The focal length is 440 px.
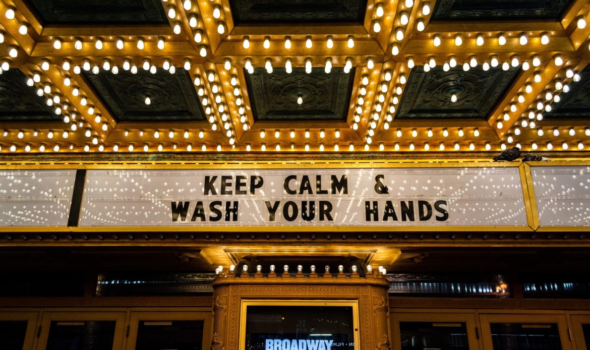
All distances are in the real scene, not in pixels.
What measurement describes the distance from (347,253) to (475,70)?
2.77m

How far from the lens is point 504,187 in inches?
210

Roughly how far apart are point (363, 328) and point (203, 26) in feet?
12.2

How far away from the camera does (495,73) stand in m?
5.20

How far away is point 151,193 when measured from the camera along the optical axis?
17.9ft

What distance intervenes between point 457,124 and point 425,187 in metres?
1.35

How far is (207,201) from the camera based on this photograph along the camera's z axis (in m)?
5.41

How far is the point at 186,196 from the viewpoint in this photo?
542cm

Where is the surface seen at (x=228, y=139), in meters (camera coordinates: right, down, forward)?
(-0.96, -0.51, 6.35)

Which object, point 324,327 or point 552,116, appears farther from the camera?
point 552,116

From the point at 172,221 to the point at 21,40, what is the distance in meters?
2.46

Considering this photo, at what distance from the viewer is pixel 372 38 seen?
4531mm

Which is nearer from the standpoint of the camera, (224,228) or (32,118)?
(224,228)

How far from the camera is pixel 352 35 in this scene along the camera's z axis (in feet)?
14.6

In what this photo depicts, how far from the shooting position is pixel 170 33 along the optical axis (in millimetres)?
4391

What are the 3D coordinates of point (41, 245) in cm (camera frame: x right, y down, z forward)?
(-308, 85, 532)

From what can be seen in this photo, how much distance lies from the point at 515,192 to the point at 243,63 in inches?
140

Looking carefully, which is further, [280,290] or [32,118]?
[32,118]

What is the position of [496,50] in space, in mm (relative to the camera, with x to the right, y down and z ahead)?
(2054, -1269, 4461)

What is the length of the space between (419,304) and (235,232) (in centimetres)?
296

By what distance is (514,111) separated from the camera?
5.71m
